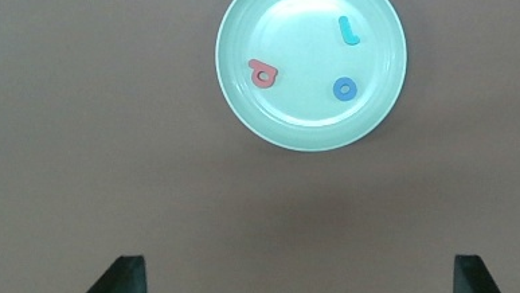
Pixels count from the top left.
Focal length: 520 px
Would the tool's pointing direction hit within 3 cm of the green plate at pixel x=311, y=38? nope
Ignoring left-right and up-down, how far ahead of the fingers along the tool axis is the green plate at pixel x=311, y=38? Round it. 40 cm more.
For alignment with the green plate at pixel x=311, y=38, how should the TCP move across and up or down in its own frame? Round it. Go 2 cm left and 6 cm up.
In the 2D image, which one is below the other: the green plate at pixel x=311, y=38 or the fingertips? The fingertips appear below the green plate at pixel x=311, y=38 in the 2D image.
